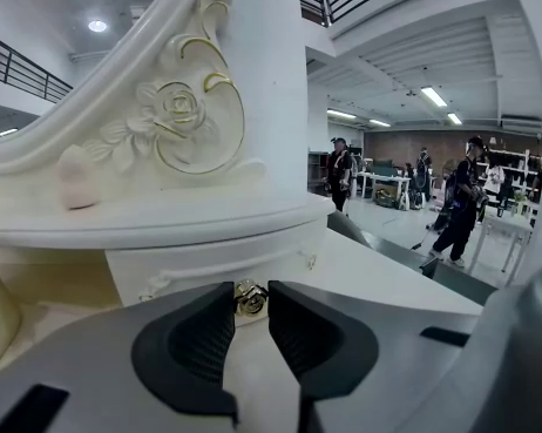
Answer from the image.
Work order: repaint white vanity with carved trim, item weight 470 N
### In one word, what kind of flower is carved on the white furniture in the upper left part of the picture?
Rose

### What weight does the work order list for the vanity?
The work order lists a weight of 470 N.

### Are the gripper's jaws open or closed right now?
The gripper is open slightly, with a gap between its two jaws.

### Estimate, in the real 3D scene, the distance from pixel 323,59 to the drawer knob at 250,302. Use inches. Just the number.
115.1

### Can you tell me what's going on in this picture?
A gripper with two black jaws is reaching toward a small metallic knob on an ornate white piece of furniture, while people stand among tables in a large room behind it.

